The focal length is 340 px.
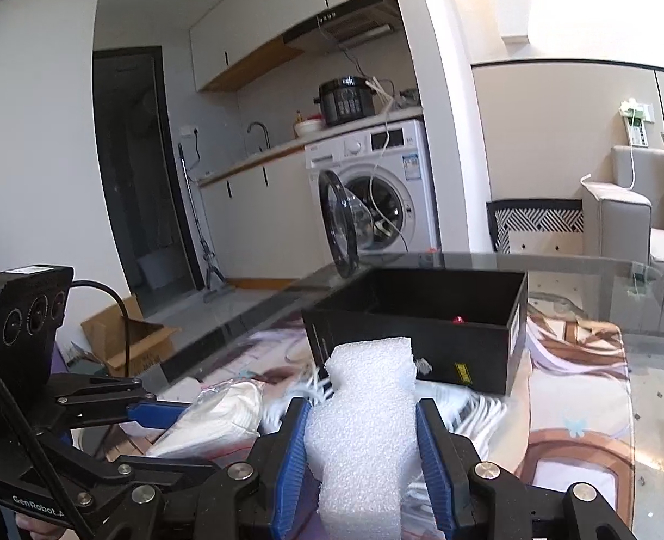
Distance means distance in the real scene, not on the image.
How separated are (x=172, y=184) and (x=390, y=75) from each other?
67.78 inches

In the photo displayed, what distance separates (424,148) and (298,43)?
1.197 meters

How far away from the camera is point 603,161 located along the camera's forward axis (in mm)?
1196

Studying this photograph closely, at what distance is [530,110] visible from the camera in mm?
1368

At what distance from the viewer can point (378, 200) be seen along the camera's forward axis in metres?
1.462

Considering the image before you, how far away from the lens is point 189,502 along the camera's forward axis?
6.5 cm

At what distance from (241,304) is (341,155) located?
3.777 ft

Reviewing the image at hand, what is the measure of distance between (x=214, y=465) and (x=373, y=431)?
85 mm

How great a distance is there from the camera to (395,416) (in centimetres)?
10.0

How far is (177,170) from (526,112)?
230.3 cm

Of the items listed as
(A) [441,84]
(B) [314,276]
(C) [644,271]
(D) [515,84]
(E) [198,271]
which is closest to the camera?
(C) [644,271]

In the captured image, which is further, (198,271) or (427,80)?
(198,271)

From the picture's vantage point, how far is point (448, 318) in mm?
326

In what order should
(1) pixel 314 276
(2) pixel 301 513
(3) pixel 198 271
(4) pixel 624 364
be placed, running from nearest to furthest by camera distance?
(2) pixel 301 513, (4) pixel 624 364, (1) pixel 314 276, (3) pixel 198 271

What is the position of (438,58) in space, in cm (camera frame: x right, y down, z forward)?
(39.9, -88.8, 111.9)

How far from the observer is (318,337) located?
0.953 ft

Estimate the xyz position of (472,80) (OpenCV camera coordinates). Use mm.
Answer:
(702, -1051, 1466)

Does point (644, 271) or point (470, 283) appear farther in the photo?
point (644, 271)

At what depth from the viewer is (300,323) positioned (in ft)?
1.504

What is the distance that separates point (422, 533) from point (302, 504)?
78mm

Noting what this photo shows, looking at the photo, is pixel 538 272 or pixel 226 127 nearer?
pixel 538 272

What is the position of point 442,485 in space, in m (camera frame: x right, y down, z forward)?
(0.027, 0.053, 0.067)

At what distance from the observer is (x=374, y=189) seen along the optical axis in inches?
57.08
